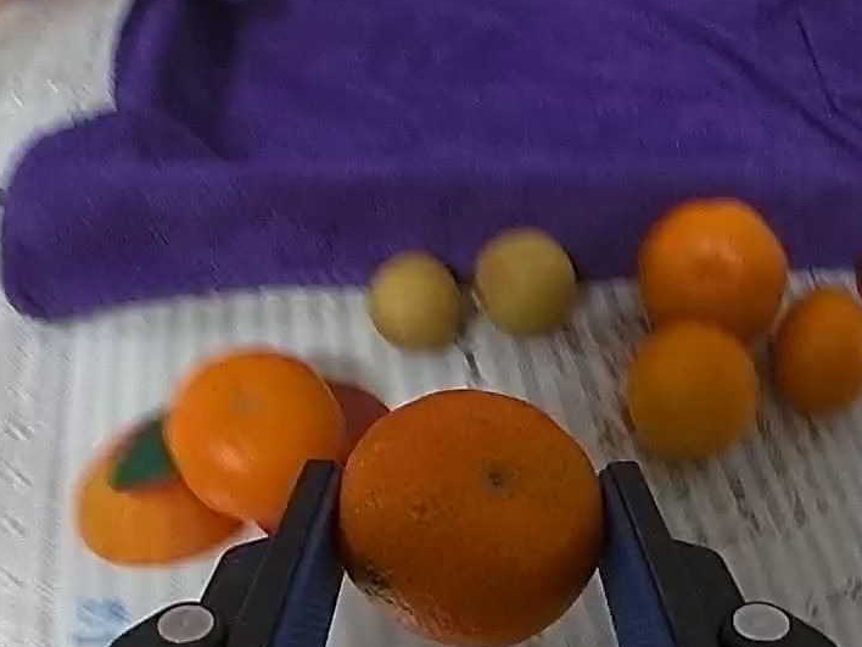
Is the green fruit at (526,278)'s width under 1.3 cm? Reply YES or NO.
Answer: NO
I want to know how far the green fruit at (526,278) is from the camera. Report lengths in centimeters.
Answer: approx. 19.3 cm
